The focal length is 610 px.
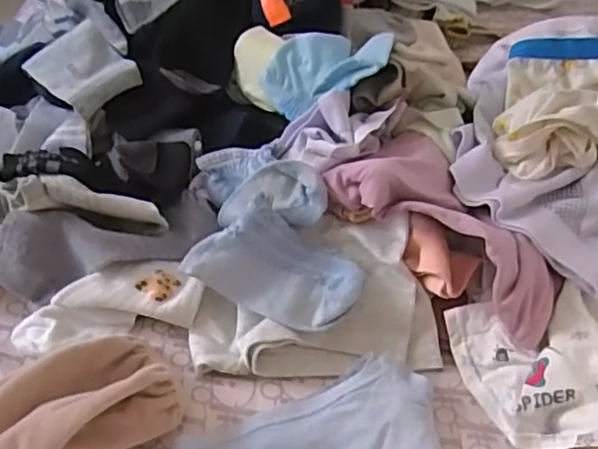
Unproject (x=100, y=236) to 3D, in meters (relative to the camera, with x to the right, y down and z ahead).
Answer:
(-0.154, 0.010, 0.472)

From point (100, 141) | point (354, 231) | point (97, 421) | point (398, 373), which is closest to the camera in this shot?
point (97, 421)

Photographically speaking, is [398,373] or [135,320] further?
[135,320]

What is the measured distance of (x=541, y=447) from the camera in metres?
0.409

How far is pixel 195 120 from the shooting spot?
611mm

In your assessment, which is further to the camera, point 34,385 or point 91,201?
point 91,201

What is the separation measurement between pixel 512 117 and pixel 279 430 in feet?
1.024

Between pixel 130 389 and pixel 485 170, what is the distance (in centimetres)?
31.9

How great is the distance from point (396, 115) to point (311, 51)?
10.0cm

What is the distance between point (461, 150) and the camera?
514 millimetres

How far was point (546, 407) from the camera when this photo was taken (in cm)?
40.7

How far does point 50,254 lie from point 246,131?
219 mm

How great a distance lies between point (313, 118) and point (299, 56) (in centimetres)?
7.2

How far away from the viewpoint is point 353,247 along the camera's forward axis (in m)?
0.485

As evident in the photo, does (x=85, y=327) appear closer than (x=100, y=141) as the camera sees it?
Yes

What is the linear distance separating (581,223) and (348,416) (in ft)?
0.762

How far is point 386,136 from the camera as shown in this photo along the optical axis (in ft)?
1.812

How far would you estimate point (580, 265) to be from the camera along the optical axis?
0.442 metres

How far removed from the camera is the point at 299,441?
1.350 feet

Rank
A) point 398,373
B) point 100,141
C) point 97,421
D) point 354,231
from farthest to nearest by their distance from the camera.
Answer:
point 100,141
point 354,231
point 398,373
point 97,421

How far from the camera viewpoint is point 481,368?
1.484ft

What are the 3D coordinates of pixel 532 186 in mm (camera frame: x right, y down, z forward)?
(184, -30, 481)

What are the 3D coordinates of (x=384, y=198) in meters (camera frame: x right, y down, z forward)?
(0.063, -0.019, 0.454)
